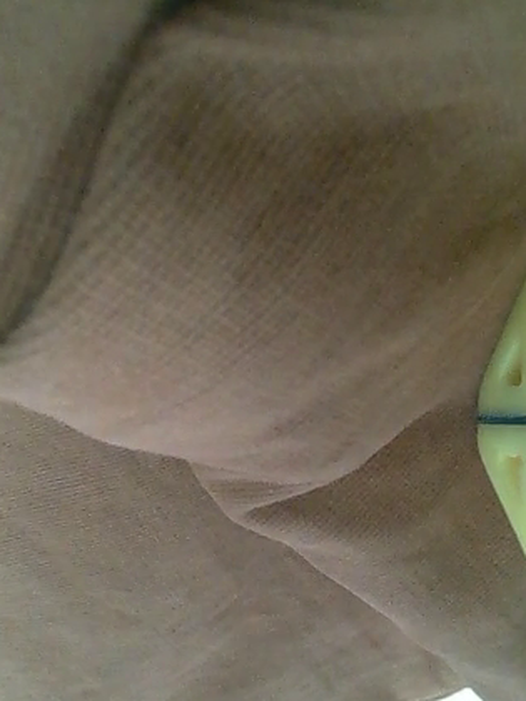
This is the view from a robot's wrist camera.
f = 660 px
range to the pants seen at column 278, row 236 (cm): 7.5
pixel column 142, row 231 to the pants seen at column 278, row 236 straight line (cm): 1.5
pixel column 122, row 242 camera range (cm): 7.1
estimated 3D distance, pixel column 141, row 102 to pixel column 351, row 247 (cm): 2.7
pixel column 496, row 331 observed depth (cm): 8.8
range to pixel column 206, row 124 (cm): 7.0
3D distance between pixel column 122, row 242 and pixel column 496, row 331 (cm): 5.0
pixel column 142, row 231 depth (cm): 7.1
